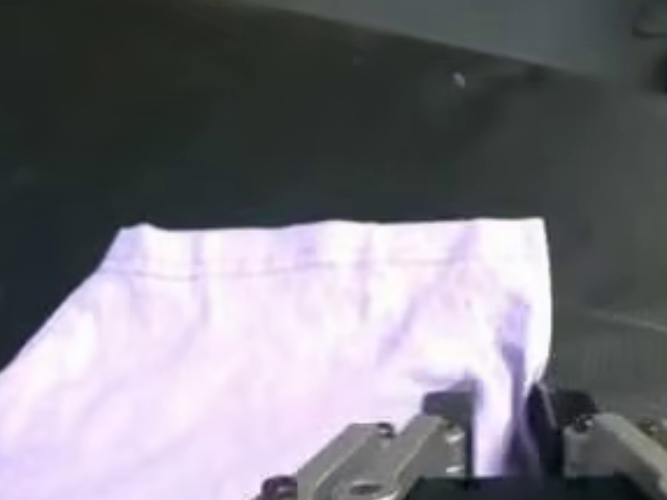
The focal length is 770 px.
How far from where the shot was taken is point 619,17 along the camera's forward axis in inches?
70.84

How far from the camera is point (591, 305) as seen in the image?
0.803ft

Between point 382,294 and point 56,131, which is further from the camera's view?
point 56,131

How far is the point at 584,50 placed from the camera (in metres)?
1.721

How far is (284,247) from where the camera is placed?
27.1cm

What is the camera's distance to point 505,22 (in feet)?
6.034

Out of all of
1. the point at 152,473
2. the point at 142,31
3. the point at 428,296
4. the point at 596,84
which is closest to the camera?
the point at 152,473

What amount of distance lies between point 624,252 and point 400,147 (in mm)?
99

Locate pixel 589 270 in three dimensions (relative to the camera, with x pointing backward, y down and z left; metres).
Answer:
(-0.254, 0.007, -0.088)

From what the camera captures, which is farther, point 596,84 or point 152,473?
point 596,84

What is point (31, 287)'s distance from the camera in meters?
0.278

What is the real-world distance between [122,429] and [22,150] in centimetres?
14.4

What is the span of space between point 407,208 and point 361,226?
2.2 centimetres

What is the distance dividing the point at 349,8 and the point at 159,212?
1753mm

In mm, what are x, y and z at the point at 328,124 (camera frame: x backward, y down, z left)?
(-321, -52, 1)

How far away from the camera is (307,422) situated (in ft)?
0.840

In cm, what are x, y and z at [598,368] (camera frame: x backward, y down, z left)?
(-22.8, 3.7, -8.2)

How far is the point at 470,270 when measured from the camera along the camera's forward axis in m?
0.261

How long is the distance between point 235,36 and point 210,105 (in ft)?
0.173

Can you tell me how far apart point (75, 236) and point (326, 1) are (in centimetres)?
178.8

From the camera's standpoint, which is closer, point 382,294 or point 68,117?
point 382,294

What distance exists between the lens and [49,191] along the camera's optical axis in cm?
31.1

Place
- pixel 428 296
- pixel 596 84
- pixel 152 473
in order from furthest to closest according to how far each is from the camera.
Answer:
pixel 596 84 > pixel 428 296 > pixel 152 473
